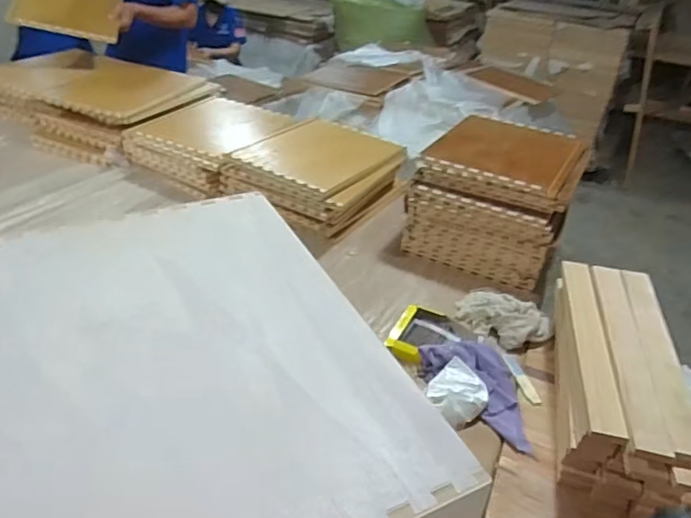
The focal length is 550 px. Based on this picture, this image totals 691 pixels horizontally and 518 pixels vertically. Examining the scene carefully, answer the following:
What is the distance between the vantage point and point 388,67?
215.2 centimetres

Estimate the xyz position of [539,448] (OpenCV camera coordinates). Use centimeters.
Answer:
(27.0, 26.3, 76.5)

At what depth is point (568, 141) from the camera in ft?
4.22

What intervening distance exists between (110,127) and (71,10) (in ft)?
1.53

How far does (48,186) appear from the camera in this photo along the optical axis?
1.27 metres

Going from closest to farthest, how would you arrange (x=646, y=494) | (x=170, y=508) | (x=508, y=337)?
(x=170, y=508), (x=646, y=494), (x=508, y=337)

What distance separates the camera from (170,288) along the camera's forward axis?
449 mm

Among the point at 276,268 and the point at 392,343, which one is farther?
the point at 392,343

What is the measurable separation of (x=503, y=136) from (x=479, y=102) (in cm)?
78.4

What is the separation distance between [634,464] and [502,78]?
1.97 meters

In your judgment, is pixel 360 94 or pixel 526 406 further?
pixel 360 94

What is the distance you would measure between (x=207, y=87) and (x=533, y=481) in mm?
1357

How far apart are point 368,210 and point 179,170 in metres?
0.45

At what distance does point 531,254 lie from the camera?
1.02m

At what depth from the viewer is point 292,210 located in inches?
45.02

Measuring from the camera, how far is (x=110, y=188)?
1.26m

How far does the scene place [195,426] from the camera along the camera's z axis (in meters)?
0.35

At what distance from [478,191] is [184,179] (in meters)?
0.66

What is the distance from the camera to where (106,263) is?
46.9 cm

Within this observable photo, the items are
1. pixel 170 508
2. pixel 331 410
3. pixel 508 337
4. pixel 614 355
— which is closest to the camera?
pixel 170 508

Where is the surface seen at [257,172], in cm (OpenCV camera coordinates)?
(-18.4, -18.1, 115.6)

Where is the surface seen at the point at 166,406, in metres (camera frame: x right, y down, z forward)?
(-0.115, 0.094, 0.353)

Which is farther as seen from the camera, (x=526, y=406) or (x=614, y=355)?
(x=526, y=406)
